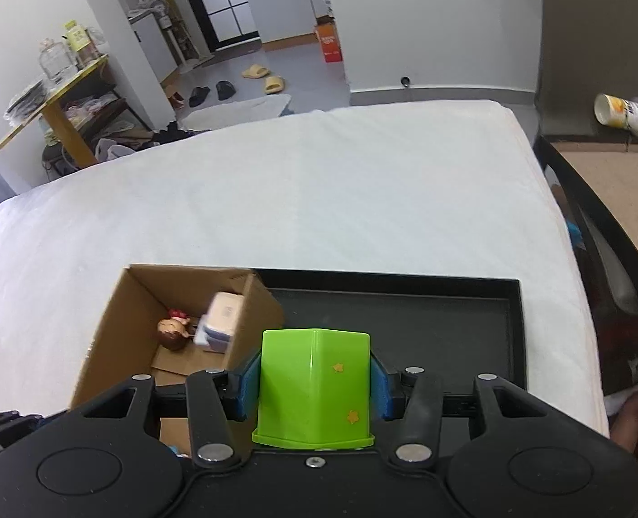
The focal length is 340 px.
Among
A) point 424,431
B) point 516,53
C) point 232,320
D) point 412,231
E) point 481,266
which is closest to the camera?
point 424,431

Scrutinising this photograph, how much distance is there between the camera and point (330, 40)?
1782mm

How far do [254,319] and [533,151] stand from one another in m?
0.501

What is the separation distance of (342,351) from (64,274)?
0.637m

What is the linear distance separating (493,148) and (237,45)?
3120mm

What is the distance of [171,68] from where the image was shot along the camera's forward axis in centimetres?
254.1

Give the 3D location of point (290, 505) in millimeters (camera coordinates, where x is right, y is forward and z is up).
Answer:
(-4, 43, -39)

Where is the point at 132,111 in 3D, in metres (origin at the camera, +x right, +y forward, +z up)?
(-1.031, 1.548, 0.840)

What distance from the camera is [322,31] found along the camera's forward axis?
5.746ft

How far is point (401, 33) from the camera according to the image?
1210mm

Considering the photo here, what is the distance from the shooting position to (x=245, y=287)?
292 millimetres

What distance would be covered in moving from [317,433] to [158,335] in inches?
11.54

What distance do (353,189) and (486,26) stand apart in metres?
1.269

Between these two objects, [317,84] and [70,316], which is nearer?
[70,316]

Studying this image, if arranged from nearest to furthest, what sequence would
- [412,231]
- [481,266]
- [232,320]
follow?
[232,320] < [481,266] < [412,231]

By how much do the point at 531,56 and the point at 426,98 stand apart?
57.7cm

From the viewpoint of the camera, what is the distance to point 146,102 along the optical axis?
5.218 feet

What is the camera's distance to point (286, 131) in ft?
1.965

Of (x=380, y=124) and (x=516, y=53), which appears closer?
(x=380, y=124)

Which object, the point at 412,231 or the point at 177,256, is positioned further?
the point at 177,256

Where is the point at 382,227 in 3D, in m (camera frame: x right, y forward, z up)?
(0.077, 0.405, 0.039)

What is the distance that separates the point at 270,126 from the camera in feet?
2.045

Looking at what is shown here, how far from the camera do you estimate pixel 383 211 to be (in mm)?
421
